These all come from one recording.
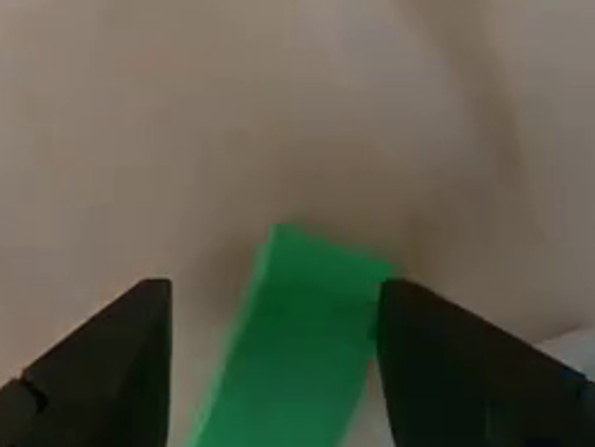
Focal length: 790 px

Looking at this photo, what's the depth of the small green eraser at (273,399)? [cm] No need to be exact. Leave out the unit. 12
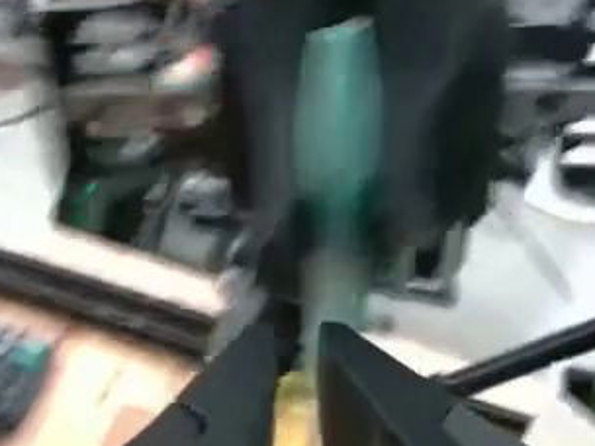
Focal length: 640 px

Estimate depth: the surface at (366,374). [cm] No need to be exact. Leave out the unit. 8
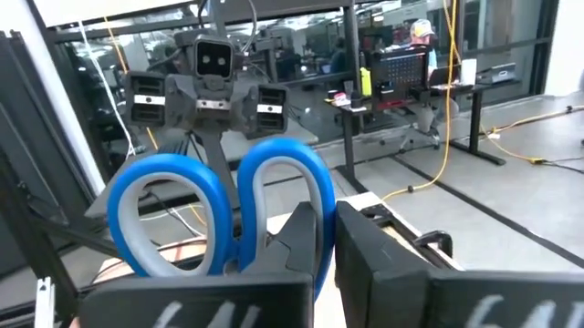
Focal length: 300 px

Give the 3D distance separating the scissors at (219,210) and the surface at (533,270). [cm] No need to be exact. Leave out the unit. 207
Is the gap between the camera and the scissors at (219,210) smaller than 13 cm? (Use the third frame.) yes
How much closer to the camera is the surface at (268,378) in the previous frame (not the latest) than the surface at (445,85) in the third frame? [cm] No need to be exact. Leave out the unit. 249
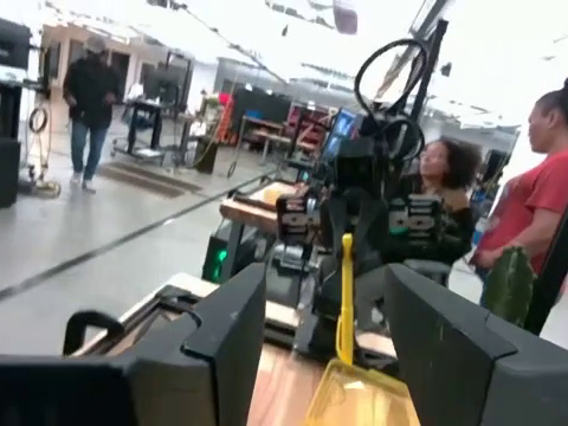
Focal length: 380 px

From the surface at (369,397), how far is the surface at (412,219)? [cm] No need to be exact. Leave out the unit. 42
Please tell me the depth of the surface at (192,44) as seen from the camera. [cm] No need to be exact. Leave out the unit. 548
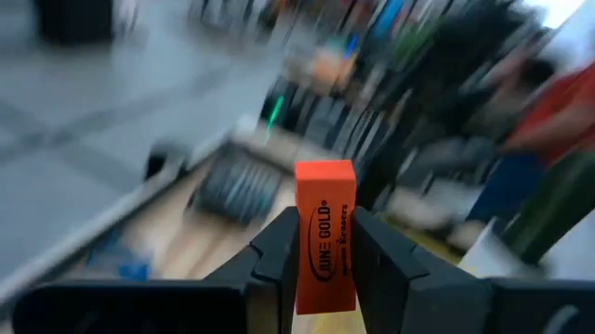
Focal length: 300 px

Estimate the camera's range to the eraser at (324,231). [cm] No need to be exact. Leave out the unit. 10
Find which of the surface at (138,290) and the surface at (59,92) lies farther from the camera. surface at (59,92)
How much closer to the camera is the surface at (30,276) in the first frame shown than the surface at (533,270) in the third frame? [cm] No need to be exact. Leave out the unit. 149
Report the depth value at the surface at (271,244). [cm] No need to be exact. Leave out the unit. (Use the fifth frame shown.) 7
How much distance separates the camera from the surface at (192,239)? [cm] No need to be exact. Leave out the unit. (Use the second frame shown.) 270
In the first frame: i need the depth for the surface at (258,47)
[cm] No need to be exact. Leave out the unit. 11
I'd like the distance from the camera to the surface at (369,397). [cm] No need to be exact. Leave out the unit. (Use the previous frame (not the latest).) 69
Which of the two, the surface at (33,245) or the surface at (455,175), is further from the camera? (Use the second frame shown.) surface at (33,245)
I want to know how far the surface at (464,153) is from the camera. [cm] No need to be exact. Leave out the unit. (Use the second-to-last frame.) 46
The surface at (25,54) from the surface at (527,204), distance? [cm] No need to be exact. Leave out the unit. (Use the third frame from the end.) 425
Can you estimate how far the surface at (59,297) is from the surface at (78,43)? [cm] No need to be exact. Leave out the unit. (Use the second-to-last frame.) 399
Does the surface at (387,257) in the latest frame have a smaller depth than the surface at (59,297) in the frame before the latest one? yes
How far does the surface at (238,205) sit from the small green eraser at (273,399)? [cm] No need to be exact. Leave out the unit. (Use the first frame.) 3
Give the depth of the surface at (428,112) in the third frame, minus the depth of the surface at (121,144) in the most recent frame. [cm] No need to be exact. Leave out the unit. 104
